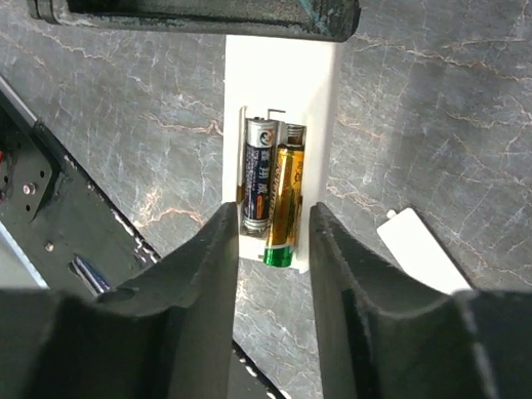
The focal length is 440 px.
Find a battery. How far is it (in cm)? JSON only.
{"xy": [260, 128], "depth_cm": 14.7}
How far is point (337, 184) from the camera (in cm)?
25.7
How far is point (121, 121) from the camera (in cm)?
34.0
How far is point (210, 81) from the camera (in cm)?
29.5
